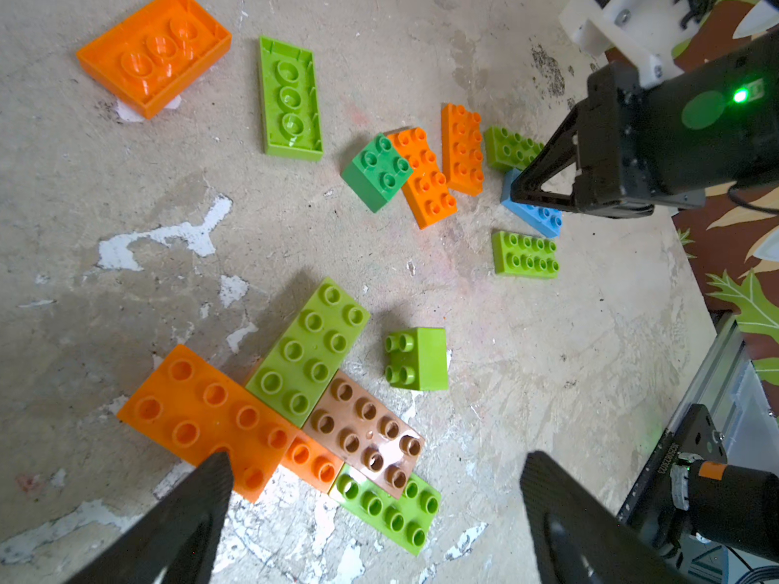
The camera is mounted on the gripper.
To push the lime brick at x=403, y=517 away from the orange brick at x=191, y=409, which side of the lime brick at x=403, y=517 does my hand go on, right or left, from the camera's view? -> Left.
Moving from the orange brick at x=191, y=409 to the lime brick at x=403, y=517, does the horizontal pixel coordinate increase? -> Yes.
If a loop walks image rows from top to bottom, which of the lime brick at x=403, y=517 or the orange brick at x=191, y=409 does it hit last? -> The lime brick.
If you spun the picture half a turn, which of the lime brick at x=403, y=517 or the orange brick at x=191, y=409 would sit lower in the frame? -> The orange brick.
